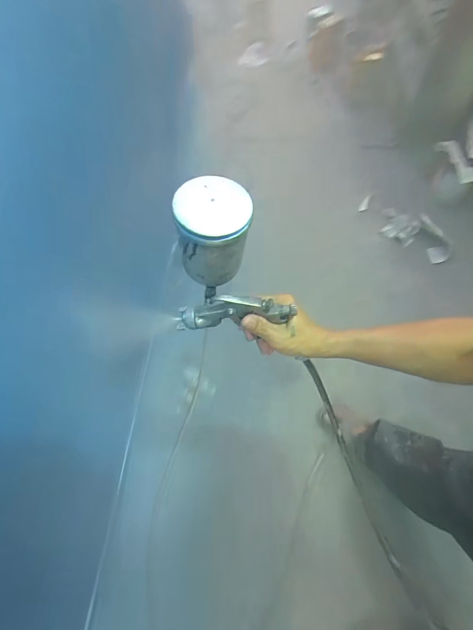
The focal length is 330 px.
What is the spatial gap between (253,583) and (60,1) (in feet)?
5.855

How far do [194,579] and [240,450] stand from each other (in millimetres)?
411

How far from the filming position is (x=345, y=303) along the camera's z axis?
171.9 cm

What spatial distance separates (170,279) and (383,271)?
4.354 feet

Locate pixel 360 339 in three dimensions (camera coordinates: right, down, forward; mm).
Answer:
(164, 33, 436)

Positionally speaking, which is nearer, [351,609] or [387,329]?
[387,329]

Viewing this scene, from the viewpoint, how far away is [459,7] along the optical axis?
3.738ft

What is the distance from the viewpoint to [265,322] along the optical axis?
413 mm

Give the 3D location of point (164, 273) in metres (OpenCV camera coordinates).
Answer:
(-0.479, -0.276, 2.182)

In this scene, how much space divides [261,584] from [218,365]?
2.386 ft

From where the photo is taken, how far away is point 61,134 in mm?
1401

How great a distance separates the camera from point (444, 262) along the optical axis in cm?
152.0

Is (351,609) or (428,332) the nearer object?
(428,332)

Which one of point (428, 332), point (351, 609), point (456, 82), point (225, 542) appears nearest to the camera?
point (428, 332)

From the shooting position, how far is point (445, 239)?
153.2 cm

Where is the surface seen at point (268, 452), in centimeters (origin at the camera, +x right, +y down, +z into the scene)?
(11.1, 47.5, 112.9)

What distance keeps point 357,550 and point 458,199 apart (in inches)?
59.31

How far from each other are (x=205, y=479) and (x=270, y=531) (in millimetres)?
269

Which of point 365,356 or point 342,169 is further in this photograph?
point 342,169

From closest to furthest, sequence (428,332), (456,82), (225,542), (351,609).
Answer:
(428,332) < (351,609) < (225,542) < (456,82)

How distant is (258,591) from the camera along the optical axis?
1.021 meters

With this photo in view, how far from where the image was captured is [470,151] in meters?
1.451

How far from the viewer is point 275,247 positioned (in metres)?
1.818
